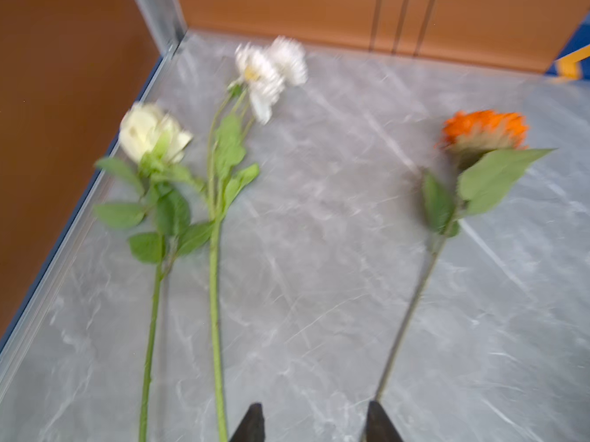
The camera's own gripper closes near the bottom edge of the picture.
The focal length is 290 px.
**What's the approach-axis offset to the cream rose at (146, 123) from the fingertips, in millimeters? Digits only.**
304

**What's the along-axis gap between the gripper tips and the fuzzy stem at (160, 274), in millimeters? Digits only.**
205

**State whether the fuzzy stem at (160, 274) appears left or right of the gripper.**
left

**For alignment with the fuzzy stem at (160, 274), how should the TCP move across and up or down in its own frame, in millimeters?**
158 left and 71 down

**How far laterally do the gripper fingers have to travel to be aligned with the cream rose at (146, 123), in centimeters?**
18.9 left

